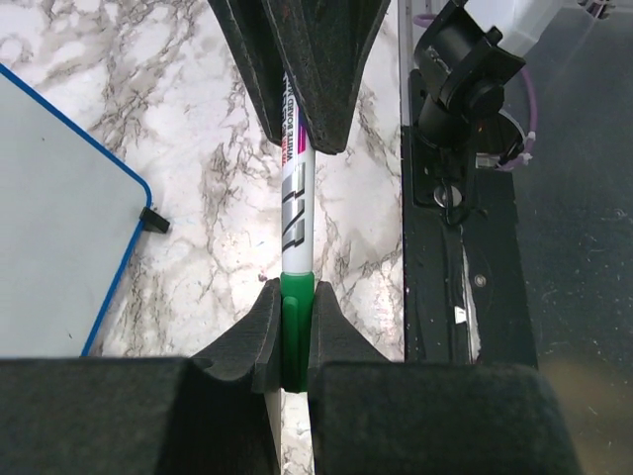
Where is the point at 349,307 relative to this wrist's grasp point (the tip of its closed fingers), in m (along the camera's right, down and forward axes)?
(0.035, 0.043, 0.224)

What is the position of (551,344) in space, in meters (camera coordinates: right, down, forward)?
(0.221, 0.098, 0.367)

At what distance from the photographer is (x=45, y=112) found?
0.289m

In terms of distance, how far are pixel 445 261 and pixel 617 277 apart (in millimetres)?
182

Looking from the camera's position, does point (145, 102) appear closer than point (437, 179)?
No

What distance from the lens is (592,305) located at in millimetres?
385

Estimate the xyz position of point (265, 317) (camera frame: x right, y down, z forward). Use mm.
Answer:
(-15, 20, 105)

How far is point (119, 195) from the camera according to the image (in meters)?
0.351

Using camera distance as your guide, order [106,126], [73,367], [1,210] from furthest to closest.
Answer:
[106,126] → [1,210] → [73,367]

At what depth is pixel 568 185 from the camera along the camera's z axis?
0.441 m

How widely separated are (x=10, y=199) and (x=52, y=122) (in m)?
0.068

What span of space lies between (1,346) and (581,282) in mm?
507

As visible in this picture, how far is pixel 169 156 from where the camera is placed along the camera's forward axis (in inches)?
16.99

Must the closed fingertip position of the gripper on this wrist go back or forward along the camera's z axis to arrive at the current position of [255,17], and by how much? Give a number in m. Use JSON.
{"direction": "back", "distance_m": 0.044}

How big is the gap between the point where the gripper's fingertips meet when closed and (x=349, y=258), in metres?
0.247

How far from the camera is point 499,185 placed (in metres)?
0.436

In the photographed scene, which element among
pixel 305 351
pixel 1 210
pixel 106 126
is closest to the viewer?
pixel 305 351

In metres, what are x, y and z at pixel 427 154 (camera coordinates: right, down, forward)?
(0.123, -0.100, 0.441)

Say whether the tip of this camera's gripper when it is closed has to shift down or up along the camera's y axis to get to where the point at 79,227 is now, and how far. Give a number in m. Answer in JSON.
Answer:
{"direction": "up", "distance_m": 0.031}

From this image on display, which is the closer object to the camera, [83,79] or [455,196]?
[455,196]

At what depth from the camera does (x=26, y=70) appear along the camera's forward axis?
0.471m

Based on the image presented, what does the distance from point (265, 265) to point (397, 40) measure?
1.210 feet

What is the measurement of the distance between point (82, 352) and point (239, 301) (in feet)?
0.449

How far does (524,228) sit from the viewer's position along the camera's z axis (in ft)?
1.366

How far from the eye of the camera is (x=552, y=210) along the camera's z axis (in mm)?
428

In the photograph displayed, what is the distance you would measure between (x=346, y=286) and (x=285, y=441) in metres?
0.289

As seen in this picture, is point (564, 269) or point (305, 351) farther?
point (564, 269)
